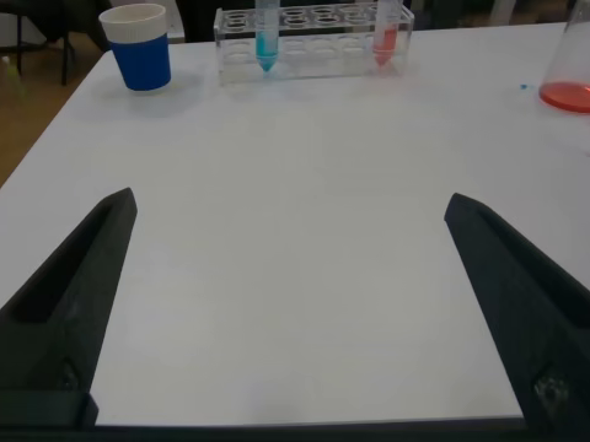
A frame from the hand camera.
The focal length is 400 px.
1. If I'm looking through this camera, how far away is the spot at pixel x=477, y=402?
About 22.3 cm.
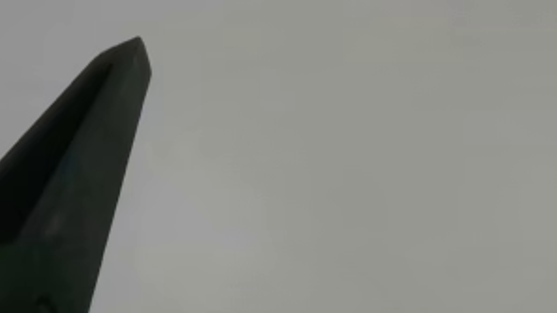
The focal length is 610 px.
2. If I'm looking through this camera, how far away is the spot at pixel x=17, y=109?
About 33.9 cm.
